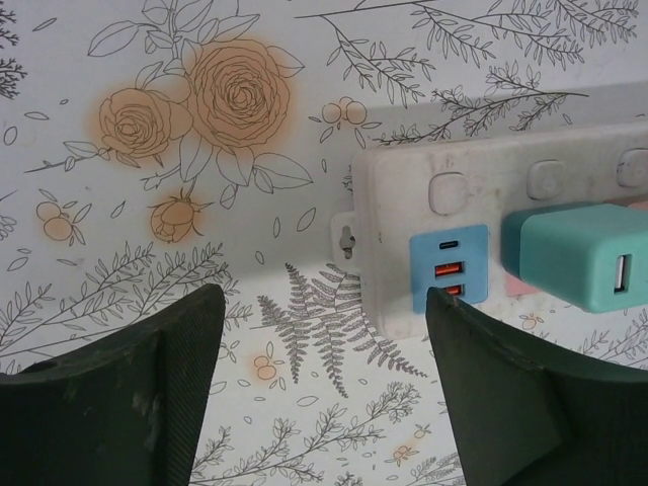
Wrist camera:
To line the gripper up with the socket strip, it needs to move 63 millimetres right.
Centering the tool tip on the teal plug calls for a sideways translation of 78 millimetres right.
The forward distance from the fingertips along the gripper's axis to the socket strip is 37 millimetres.
